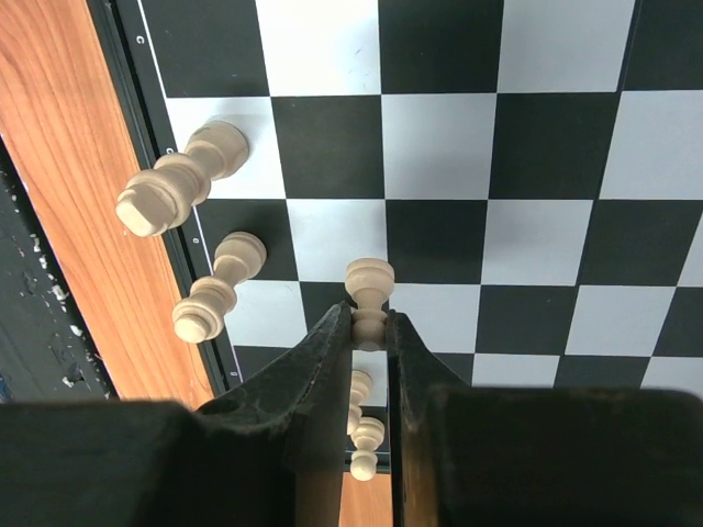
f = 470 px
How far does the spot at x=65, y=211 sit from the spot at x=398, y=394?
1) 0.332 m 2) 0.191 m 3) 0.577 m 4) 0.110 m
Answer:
2) 0.191 m
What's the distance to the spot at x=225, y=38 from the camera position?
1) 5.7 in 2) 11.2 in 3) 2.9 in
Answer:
1) 5.7 in
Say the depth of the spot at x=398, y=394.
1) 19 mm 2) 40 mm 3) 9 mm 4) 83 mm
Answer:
4) 83 mm
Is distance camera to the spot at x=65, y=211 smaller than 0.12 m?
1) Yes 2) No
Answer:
2) No
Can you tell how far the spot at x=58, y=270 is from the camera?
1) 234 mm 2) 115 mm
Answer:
1) 234 mm
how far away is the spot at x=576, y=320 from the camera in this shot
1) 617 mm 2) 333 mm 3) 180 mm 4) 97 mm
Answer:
3) 180 mm
